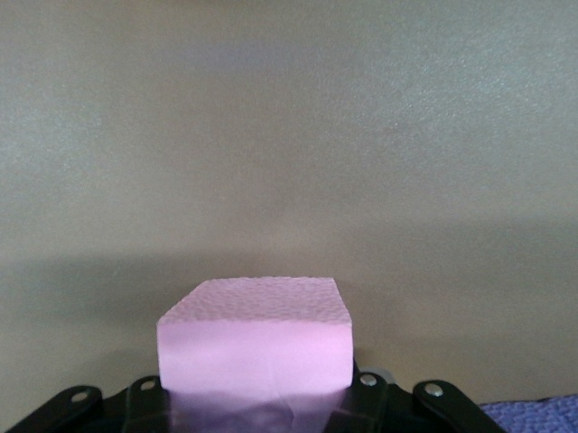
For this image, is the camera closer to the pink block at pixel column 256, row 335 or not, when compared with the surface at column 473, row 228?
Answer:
Yes.
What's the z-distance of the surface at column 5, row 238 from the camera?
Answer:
16.9cm.
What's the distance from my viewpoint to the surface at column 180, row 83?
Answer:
15.7cm.
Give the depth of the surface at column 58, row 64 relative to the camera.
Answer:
15.9cm.
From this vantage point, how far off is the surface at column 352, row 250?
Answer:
16.1cm.
